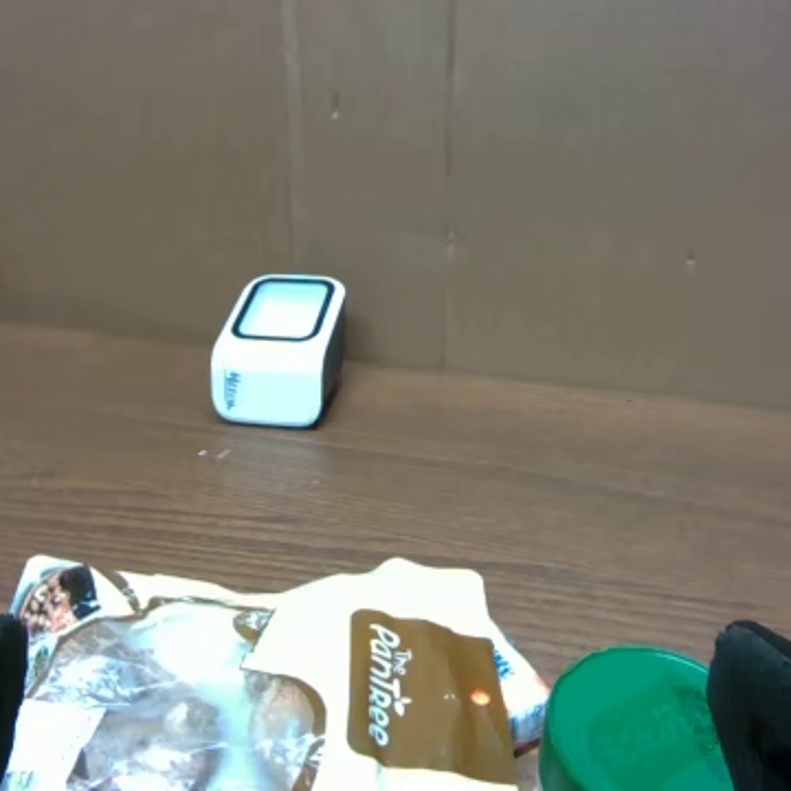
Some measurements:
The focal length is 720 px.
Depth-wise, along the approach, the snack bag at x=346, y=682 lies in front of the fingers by 132 mm.
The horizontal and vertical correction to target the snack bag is 11 mm to the left and 146 mm down.
